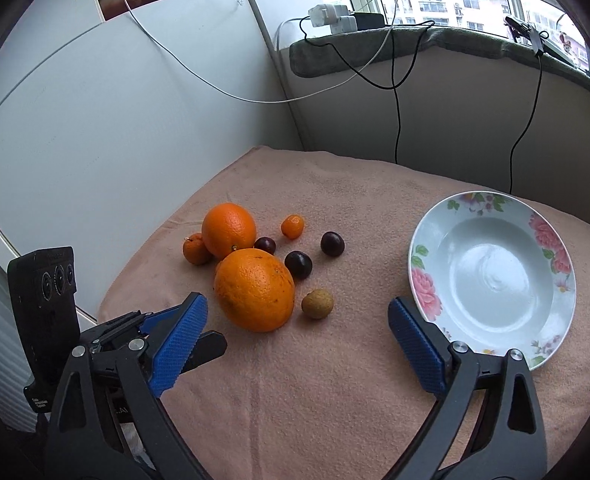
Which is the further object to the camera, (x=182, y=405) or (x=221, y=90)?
(x=221, y=90)

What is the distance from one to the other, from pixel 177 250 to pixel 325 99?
16.22 inches

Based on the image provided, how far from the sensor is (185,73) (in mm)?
291

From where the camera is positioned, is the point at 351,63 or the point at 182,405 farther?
the point at 351,63

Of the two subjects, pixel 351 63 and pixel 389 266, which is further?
pixel 351 63

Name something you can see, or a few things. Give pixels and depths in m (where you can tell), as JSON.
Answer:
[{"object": "floral plate", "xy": [490, 273], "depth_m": 0.155}, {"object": "power strip", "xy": [330, 14]}, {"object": "table", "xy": [332, 389], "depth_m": 0.147}, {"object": "brown longan", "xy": [318, 303], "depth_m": 0.182}, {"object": "kumquat", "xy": [293, 226], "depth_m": 0.258}]

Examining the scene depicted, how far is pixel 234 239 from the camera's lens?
23.7 centimetres

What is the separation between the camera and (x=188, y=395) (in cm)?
16.7

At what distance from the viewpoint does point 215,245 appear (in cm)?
24.1

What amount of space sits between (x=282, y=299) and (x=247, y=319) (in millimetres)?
31

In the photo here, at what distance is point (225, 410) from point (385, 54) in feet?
1.697

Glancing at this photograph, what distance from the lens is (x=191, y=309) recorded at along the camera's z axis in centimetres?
9.4

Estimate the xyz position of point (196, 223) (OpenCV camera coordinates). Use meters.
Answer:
(-0.157, -0.025, 0.348)

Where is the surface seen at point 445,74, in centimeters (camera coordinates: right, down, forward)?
(23.9, -25.8, 23.7)

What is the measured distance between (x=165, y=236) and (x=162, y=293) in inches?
4.75

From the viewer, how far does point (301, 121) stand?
51.9 centimetres

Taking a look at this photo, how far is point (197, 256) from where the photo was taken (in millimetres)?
272

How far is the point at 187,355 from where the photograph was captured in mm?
82
